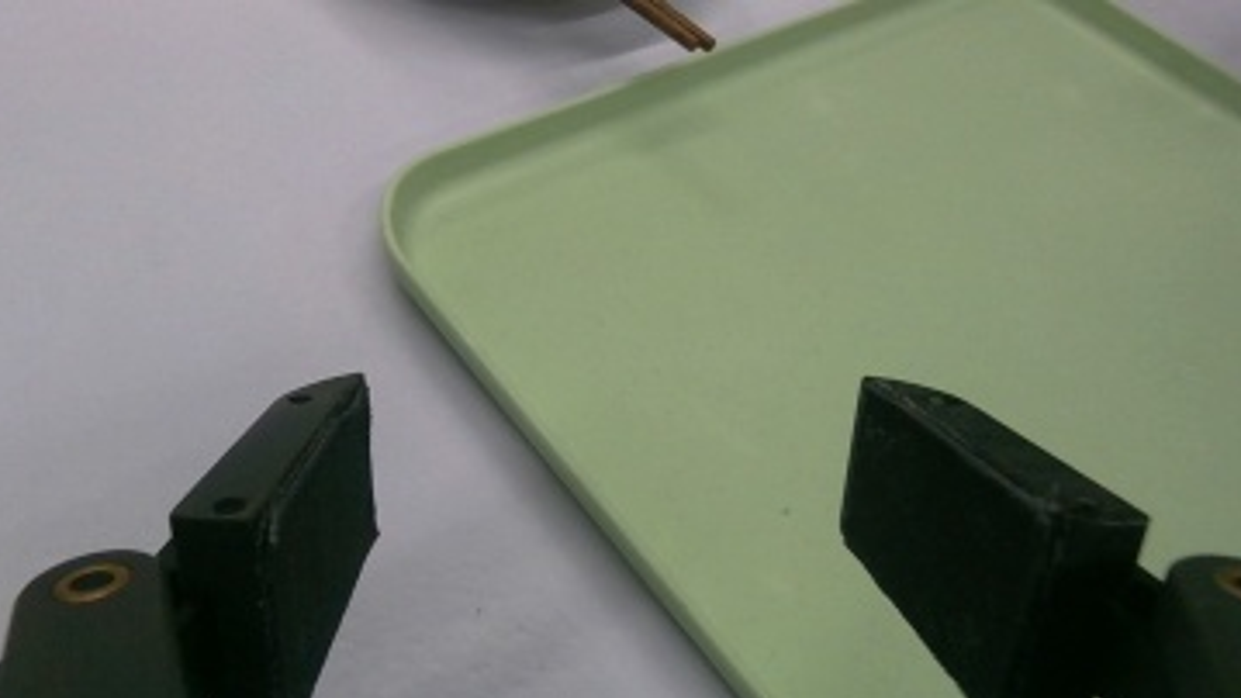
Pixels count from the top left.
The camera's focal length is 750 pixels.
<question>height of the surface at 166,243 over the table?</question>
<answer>around 0.000 m</answer>
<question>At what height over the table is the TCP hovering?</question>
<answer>around 0.072 m</answer>
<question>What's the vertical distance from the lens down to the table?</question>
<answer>around 0.166 m</answer>
